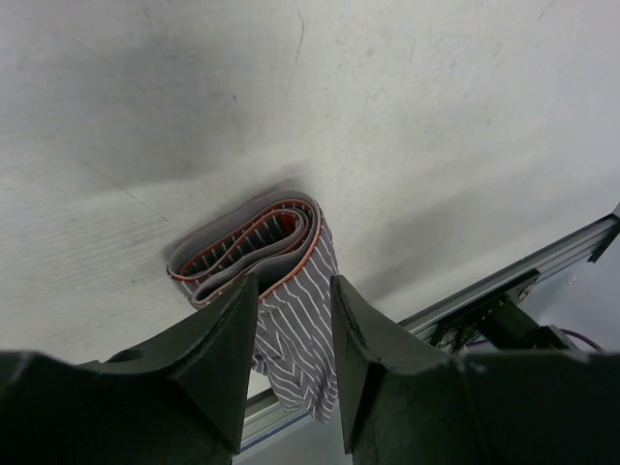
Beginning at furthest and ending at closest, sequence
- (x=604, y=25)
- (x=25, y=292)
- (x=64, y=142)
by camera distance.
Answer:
1. (x=604, y=25)
2. (x=25, y=292)
3. (x=64, y=142)

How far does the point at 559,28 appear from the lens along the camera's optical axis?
0.25 metres

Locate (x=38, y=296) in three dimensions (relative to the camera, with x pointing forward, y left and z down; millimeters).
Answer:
(173, 124, 28)

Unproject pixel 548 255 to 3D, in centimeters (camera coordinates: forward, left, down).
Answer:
(54.1, -34.5, 2.6)

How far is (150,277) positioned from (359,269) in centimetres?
16.1

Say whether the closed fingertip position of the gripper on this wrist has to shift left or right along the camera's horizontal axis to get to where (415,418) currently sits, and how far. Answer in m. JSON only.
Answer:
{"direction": "right", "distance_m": 0.017}

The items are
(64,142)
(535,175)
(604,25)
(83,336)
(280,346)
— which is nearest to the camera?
(64,142)

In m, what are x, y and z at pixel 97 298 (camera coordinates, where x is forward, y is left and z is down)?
(0.190, 0.106, 0.031)

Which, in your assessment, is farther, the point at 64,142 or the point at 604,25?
the point at 604,25

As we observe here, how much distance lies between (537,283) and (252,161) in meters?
0.57

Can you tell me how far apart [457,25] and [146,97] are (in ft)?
0.54

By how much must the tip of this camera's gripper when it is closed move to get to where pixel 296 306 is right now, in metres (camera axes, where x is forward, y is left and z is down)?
(0.068, 0.001, 0.023)

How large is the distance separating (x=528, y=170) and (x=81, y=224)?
0.36 m

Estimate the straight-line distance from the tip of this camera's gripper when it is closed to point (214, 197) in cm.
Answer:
6.9

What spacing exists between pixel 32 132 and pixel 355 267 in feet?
0.72

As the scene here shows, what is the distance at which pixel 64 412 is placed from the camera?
38 millimetres

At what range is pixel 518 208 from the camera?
15.31 inches

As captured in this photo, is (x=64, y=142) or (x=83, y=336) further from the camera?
(x=83, y=336)

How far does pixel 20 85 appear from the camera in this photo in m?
0.12

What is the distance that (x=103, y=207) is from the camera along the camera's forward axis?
0.535 feet

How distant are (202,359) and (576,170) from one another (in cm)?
46.6

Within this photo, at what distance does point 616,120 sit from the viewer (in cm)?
38.1

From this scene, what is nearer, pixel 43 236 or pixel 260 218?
pixel 43 236

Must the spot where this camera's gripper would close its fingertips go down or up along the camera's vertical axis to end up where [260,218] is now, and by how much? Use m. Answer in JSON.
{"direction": "up", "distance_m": 0.027}

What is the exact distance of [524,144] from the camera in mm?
316

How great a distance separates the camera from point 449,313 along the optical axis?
0.46 meters

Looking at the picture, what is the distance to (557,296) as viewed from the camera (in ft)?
2.41
